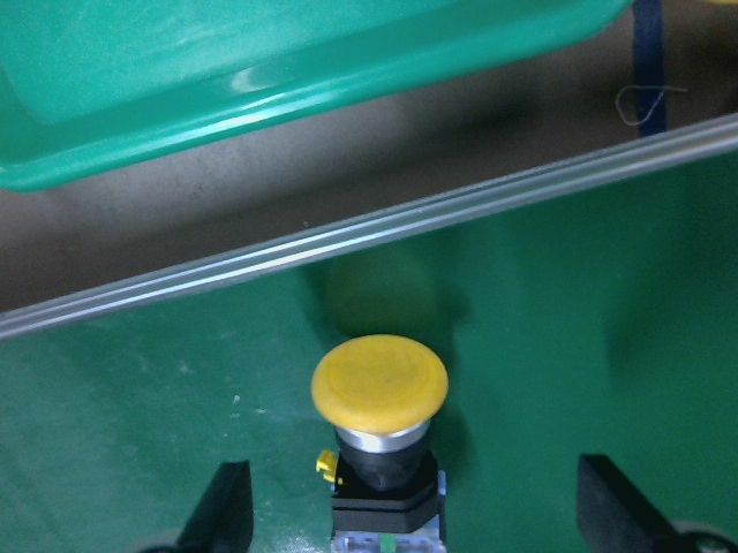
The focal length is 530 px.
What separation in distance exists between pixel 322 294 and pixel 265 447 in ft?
0.222

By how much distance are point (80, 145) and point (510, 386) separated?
0.574 ft

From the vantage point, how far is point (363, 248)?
0.514ft

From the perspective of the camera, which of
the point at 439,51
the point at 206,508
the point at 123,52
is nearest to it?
the point at 206,508

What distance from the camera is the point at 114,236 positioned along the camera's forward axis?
23.5 cm

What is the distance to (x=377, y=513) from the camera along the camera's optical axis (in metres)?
0.161

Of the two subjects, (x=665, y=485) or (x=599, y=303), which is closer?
(x=599, y=303)

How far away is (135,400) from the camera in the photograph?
7.39 inches

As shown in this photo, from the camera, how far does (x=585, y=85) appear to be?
197mm

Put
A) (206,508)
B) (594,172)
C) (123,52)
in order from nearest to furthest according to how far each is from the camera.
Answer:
(206,508), (594,172), (123,52)

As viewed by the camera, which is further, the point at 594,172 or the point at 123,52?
the point at 123,52

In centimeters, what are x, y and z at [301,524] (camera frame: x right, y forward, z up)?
(-2.9, 20.9, -9.9)

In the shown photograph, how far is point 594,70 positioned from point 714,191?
0.074 meters

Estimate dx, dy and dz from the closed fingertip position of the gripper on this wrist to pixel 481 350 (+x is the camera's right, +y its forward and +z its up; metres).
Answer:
(0.023, 0.010, 0.035)

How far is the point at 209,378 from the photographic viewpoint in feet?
0.596

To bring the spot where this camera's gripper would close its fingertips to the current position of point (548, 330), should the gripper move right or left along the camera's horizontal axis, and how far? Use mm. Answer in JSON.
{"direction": "right", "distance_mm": 43}

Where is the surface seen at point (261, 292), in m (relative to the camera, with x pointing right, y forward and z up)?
(-0.036, 0.166, -0.006)

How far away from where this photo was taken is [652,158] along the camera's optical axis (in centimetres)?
14.1

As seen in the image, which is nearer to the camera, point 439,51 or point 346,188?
point 439,51

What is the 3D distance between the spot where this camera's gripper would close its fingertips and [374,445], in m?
0.016

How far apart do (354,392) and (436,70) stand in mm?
103

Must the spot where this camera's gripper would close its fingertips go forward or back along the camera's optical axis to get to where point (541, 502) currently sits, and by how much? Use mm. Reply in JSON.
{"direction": "forward", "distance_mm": 35}

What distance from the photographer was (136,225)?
23.2 cm

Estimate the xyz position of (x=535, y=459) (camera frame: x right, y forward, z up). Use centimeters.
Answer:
(5.6, 18.6, -6.5)

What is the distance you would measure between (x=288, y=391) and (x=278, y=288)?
1.55 inches

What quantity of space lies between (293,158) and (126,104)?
0.219 feet

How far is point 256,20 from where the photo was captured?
19.1 cm
